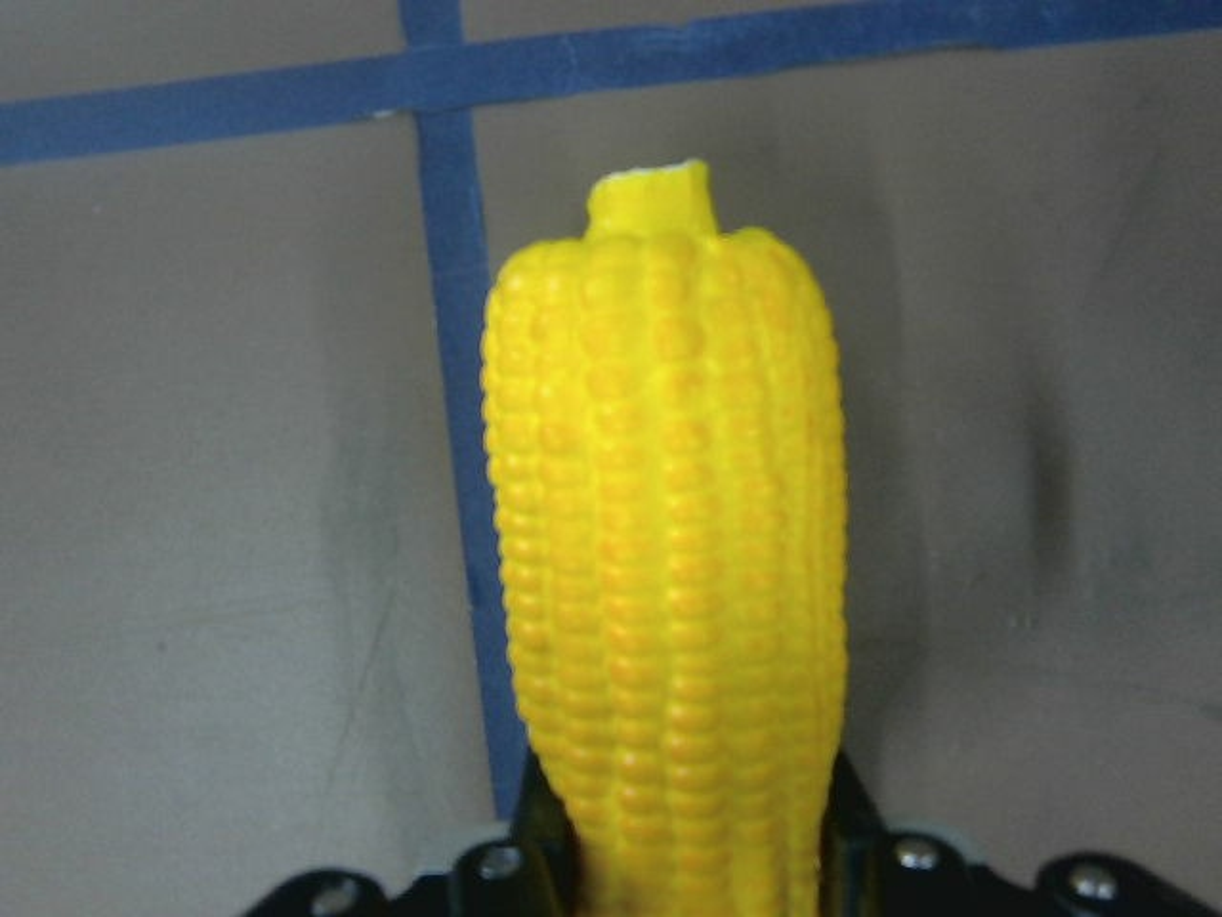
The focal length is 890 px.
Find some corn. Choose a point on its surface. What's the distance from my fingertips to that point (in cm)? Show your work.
Where the fingertips would meet: at (681, 781), depth ≈ 16.0 cm
Corn: at (663, 419), depth ≈ 10.7 cm
Forward = object depth − fingertip depth = 10.7 − 16.0 = -5.3 cm
Right of the fingertips ≈ -0.6 cm
Down from the fingertips ≈ -6.3 cm
Straight-line distance = √(forward² + right² + down²) = √((-5.3)² + (-0.6)² + (-6.3)²) = 8.3 cm
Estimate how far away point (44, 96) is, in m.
0.149
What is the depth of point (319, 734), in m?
0.165
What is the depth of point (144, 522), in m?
0.160
